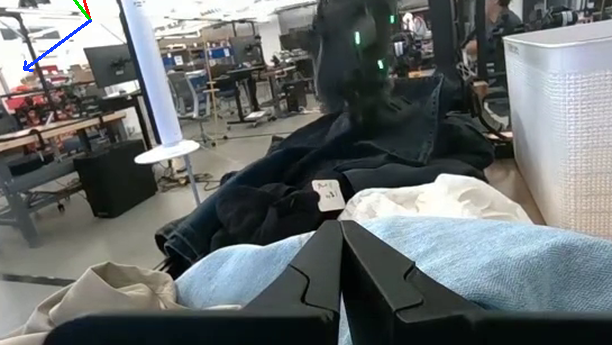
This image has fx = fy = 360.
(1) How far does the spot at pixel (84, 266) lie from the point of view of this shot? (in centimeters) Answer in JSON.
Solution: {"result_cm": 248}
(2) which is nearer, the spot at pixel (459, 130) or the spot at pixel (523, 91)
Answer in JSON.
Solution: {"result": "spot at pixel (523, 91)"}
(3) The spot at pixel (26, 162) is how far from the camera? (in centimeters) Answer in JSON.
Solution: {"result_cm": 314}
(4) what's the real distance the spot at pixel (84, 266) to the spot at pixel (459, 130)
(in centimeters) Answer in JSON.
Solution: {"result_cm": 270}
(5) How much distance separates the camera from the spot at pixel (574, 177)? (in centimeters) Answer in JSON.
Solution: {"result_cm": 34}
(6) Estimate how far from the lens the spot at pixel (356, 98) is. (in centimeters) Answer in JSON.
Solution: {"result_cm": 47}
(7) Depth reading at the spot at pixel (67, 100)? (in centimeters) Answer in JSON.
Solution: {"result_cm": 355}
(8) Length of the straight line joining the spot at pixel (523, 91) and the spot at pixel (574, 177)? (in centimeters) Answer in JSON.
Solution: {"result_cm": 15}
